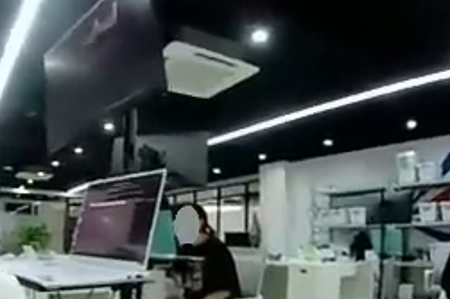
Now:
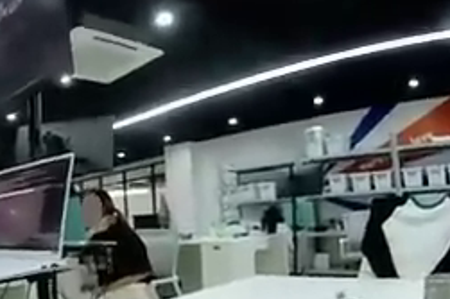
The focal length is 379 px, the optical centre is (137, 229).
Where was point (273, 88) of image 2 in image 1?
[366, 110]
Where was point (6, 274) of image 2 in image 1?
[90, 281]
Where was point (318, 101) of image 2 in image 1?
[410, 124]
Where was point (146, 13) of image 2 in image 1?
[240, 29]
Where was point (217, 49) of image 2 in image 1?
[312, 68]
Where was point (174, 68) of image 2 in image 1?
[270, 86]
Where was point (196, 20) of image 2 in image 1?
[290, 37]
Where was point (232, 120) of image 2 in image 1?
[326, 142]
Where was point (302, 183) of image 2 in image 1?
[392, 210]
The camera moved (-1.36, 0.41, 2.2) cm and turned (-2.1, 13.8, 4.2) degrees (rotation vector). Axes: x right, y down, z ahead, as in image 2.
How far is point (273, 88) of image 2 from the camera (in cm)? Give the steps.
Match in image 1: (366, 110)
Lens distortion: too large to triangulate
Depth ~ 493.8 cm
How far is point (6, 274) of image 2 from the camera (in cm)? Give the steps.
Match in image 1: (90, 281)
Lens distortion: too large to triangulate
Depth ~ 71.3 cm
